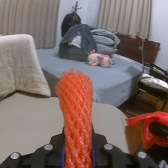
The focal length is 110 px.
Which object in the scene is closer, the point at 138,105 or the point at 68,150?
the point at 68,150

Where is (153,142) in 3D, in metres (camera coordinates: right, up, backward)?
(0.105, -0.082, -0.123)

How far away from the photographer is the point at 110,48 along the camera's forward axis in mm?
1438

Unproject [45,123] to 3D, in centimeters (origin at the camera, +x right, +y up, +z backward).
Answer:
(-13.7, -14.0, -36.2)

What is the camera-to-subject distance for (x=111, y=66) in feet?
4.438

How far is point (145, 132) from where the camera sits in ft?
0.429

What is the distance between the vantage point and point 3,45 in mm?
349

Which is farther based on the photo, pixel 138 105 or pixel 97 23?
pixel 97 23

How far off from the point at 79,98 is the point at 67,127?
0.033m

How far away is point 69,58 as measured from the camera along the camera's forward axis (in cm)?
156.5

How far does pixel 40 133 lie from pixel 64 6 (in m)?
3.022

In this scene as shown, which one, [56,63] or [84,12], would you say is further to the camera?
[84,12]

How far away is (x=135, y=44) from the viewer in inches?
87.97

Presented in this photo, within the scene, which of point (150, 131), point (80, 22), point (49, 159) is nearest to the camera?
point (49, 159)

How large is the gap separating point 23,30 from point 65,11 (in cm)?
120.5

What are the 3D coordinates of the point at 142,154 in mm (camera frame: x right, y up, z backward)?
(44, -50, -61)

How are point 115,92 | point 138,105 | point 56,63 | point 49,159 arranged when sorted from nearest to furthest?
point 49,159 < point 115,92 < point 56,63 < point 138,105

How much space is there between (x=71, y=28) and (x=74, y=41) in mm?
227

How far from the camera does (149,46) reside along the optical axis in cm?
201.2

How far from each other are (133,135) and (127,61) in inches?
55.19

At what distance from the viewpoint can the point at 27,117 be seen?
37.1cm

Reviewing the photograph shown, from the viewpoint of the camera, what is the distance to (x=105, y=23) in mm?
2579

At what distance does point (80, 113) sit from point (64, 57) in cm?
153.0
